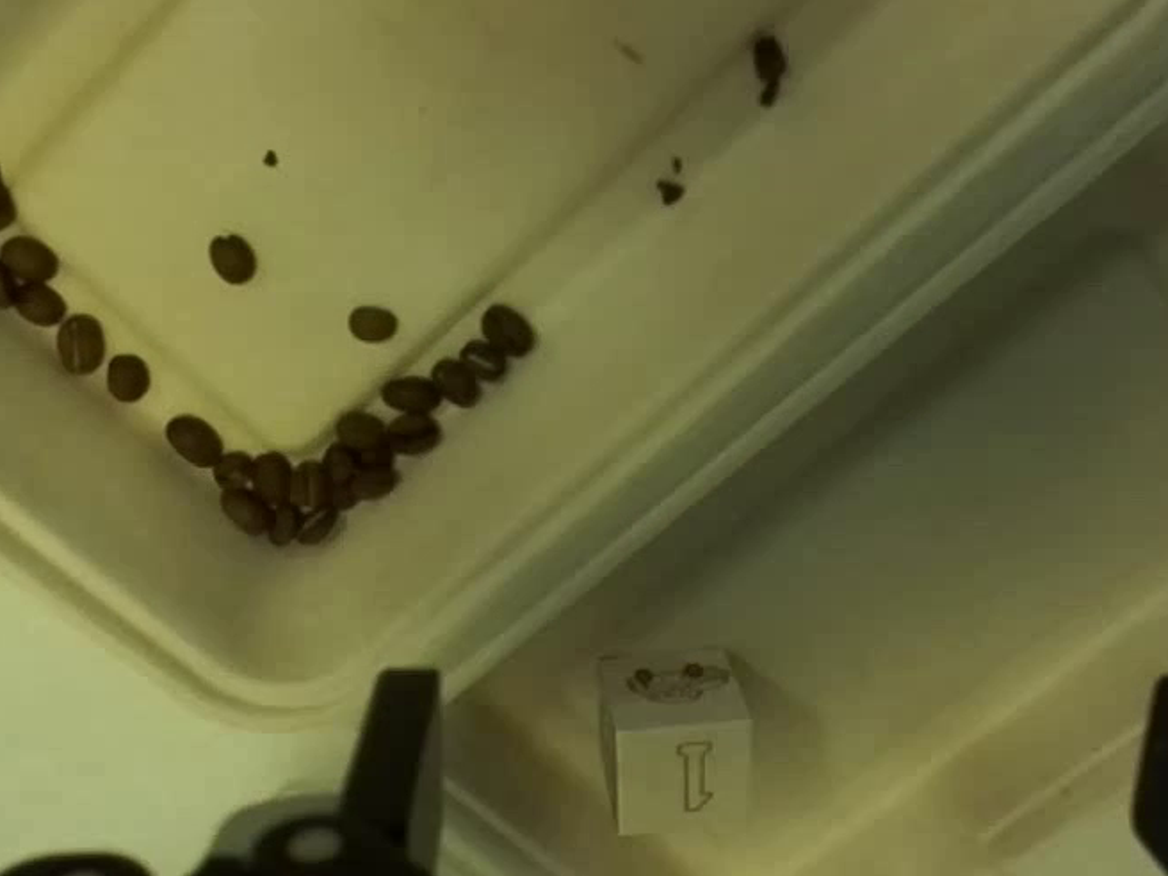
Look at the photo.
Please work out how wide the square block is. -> Around 3.3 centimetres across.
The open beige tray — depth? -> Estimated at 30.1 centimetres.
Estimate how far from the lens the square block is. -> 28.3 centimetres or so.
